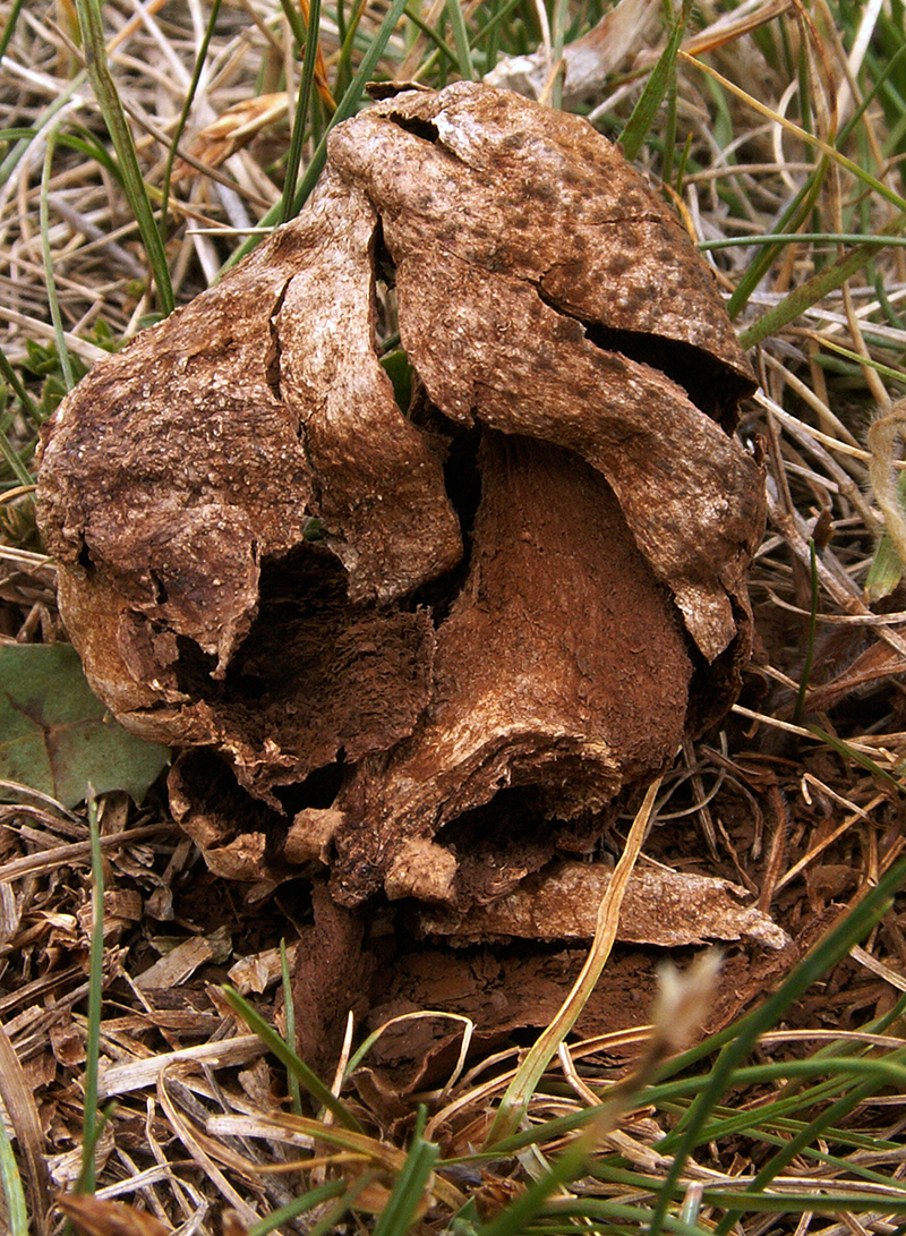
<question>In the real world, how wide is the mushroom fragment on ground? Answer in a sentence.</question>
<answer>The breadth of the mushroom fragment on ground is about 7.5 cm.</answer>
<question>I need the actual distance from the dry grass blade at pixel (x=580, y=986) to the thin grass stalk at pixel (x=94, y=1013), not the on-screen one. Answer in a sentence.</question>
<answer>Going straight from the dry grass blade at pixel (x=580, y=986) to the thin grass stalk at pixel (x=94, y=1013) covers 5.0 cm.</answer>
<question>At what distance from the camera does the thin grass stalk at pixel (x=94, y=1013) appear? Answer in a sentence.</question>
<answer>The camera is separated from the thin grass stalk at pixel (x=94, y=1013) by 14.0 cm.</answer>
